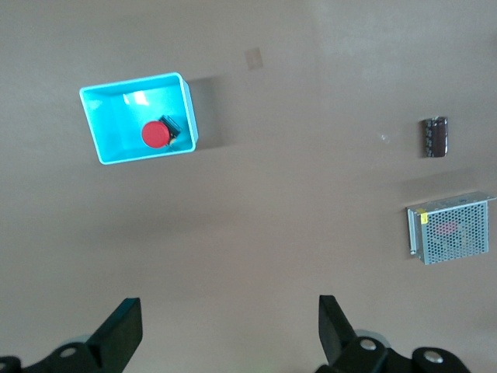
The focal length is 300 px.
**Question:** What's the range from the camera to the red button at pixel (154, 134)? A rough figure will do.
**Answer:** 417 millimeters

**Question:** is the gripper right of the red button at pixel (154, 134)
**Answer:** yep

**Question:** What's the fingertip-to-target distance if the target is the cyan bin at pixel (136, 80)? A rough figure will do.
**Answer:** 351 millimeters

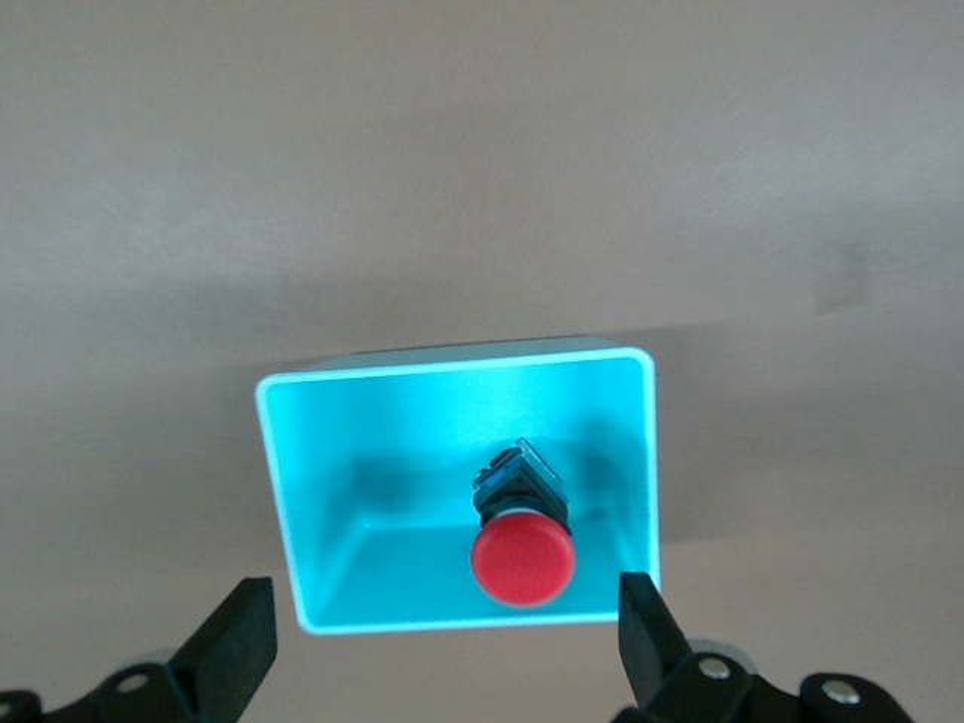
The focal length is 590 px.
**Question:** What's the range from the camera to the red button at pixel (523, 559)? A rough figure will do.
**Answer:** 214 millimeters

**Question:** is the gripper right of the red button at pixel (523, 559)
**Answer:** nope

